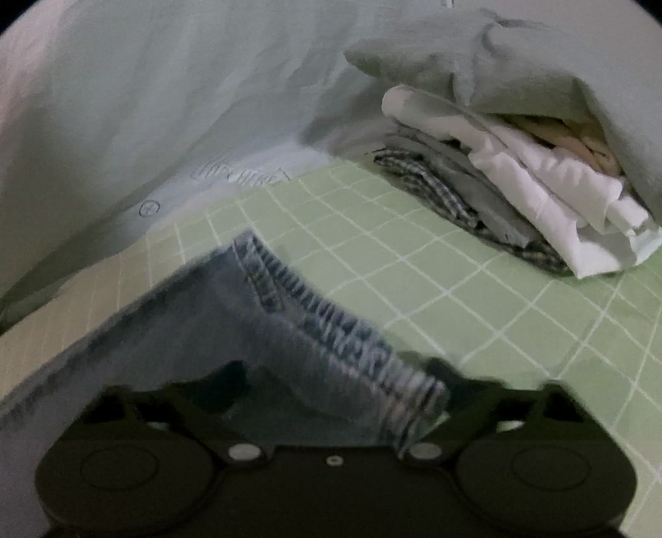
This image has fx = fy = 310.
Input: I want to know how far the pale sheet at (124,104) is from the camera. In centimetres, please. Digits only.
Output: 21.3
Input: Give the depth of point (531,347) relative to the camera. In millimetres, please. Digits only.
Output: 158
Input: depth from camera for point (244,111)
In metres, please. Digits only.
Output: 0.306
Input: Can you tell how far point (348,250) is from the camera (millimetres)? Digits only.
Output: 249
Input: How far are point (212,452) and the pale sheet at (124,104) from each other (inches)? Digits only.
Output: 13.0
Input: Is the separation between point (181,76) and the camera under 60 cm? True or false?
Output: true
